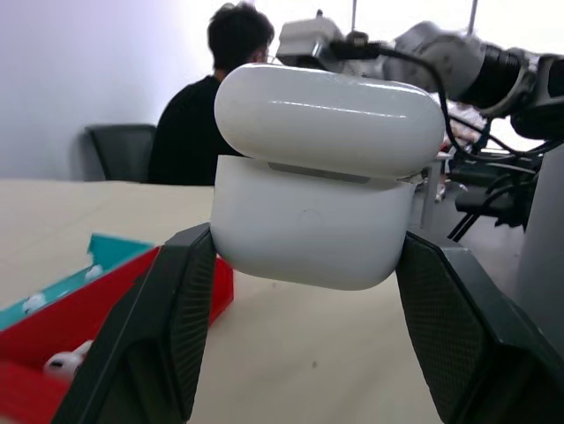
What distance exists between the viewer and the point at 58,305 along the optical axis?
233 millimetres

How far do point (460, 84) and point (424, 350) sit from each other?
1.038 feet

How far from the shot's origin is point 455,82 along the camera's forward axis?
0.32m

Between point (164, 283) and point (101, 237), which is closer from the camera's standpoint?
point (164, 283)

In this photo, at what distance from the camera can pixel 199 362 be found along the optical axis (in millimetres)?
78

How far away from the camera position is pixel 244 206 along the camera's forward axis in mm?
87

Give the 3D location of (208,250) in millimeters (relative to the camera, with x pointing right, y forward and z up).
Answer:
(-19, 89, -10)

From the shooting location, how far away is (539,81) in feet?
1.04

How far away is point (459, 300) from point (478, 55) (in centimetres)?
32.1

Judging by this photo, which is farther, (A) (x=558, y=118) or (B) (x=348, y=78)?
(A) (x=558, y=118)

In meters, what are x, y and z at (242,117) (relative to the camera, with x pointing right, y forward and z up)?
(-0.009, 0.077, 0.021)

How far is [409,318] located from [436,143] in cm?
4.3

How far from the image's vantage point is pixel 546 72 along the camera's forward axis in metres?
0.31

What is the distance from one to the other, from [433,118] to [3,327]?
1.040 ft

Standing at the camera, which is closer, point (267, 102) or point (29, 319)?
point (267, 102)

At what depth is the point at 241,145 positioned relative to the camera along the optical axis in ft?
0.27

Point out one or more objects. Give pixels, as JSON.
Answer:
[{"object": "person", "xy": [189, 132]}]

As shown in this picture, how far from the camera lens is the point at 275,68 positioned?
0.260 ft
